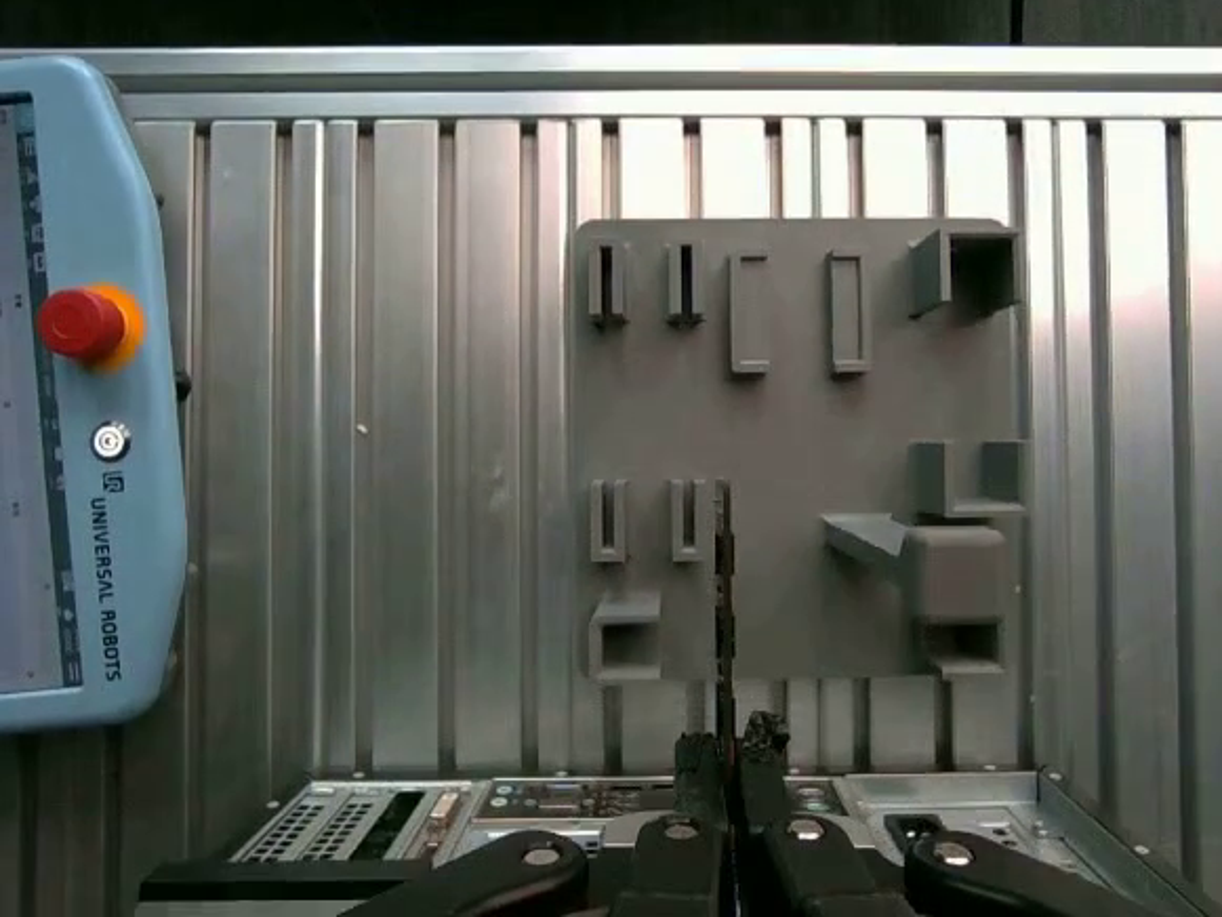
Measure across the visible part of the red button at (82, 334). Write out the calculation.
True size ≈ 2.9 cm
Endpoints: (82, 289), (82, 360)
Size in the image = 360 - 289 = 71 px
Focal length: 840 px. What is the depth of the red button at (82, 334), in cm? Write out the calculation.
Depth = focal length · true size / size in the image = 840 · 2.9 / 71 = 34.3 cm
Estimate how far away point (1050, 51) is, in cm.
40.6
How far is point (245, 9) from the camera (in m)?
1.18
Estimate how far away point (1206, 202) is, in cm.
40.5
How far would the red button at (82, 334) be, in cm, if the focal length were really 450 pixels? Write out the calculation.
Depth = focal length · true size / size in the image = 450 · 2.9 / 71 = 18.4 cm
